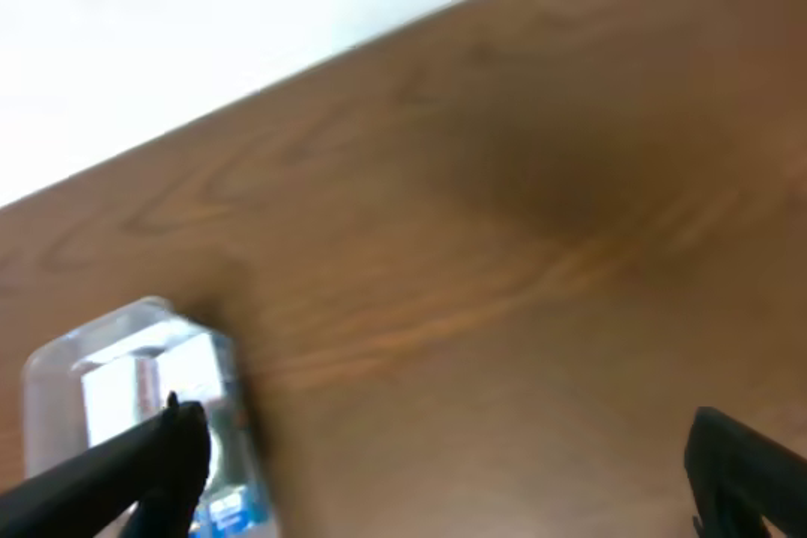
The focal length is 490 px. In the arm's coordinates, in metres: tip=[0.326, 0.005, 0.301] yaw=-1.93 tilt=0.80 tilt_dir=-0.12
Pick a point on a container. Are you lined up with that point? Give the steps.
Container: at (108, 336)
Where the gripper would land if it went straight down: (542, 443)
Error right in the picture: about -0.341 m
Error up in the picture: about 0.081 m
Picture right, in the arm's axes = (cos(yaw), sin(yaw)) = (cos(-1.93), sin(-1.93)) = (-0.352, -0.936)
Picture up, in the arm's axes = (-sin(yaw), cos(yaw)) = (0.936, -0.352)
Move = error right * picture right + error up * picture up = -0.341 * (-0.352, -0.936) + 0.081 * (0.936, -0.352) = (0.196, 0.291) m
New position = tip + move = (0.326, 0.005) + (0.196, 0.291) = (0.522, 0.296) m
Length of the move = sqrt(0.196^2 + 0.291^2) = 0.351 m
Lined up (within 0.02 m)? 0.351 >= 0.02, so no
